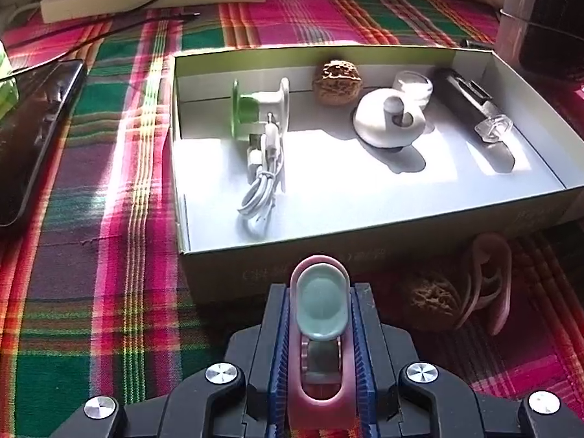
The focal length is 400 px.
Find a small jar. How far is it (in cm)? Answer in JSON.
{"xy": [413, 86], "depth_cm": 25.6}
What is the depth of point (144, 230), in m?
0.175
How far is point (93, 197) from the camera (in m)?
0.186
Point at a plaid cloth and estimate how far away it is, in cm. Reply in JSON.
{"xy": [59, 305], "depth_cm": 14.3}
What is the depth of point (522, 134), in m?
0.268
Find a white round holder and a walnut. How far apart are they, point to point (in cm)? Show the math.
White round holder: pixel (387, 123), depth ≈ 22.7 cm
Walnut: pixel (338, 81), depth ≈ 24.0 cm
Gap across the image ≈ 4.0 cm
Depth gap = 24.0 - 22.7 = 1.3 cm
Straight-line distance = √(gap across the image² + depth gap²) = √(4.0² + 1.3²) = 4.2 cm
